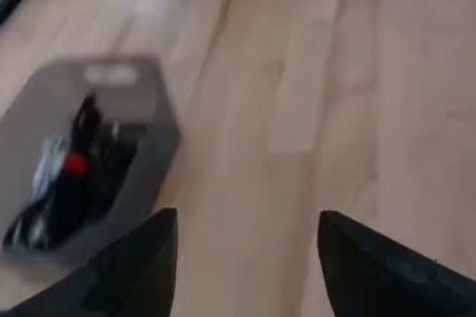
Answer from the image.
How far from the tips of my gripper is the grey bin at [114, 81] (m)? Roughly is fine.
About 0.33 m
